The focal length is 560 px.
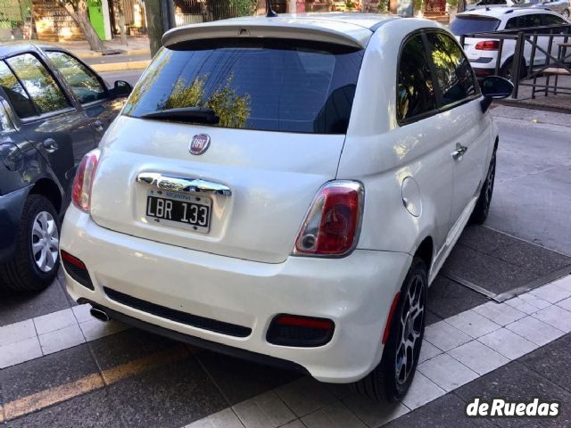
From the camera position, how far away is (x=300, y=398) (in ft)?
9.09

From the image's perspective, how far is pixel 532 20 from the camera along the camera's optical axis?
1220cm

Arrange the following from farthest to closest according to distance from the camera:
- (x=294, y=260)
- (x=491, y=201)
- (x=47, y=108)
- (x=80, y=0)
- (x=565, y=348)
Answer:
1. (x=80, y=0)
2. (x=491, y=201)
3. (x=47, y=108)
4. (x=565, y=348)
5. (x=294, y=260)

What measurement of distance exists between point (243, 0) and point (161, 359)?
2167cm

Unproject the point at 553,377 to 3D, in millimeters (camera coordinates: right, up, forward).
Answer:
(1419, -866, 2967)

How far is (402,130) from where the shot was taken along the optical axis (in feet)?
8.79

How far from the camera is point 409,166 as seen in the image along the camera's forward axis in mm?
2680

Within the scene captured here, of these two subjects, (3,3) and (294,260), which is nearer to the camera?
(294,260)

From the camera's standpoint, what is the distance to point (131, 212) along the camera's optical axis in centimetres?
258

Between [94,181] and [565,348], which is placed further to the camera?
[565,348]

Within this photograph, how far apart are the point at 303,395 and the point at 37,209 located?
2271mm

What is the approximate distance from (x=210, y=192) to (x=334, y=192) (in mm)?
531

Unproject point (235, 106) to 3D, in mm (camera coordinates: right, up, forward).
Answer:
(-233, 506, 2637)

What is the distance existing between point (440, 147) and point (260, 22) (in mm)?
1199

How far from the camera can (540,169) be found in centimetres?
666

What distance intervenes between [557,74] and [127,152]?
362 inches

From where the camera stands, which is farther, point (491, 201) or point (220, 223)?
point (491, 201)

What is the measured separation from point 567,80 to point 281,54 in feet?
39.1

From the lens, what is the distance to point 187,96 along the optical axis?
9.25 feet

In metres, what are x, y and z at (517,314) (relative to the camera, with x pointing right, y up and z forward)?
(1.49, -0.64, 3.59)

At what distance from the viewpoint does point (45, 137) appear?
161 inches

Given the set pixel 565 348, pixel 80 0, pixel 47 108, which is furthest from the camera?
pixel 80 0

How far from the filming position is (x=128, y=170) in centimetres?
262
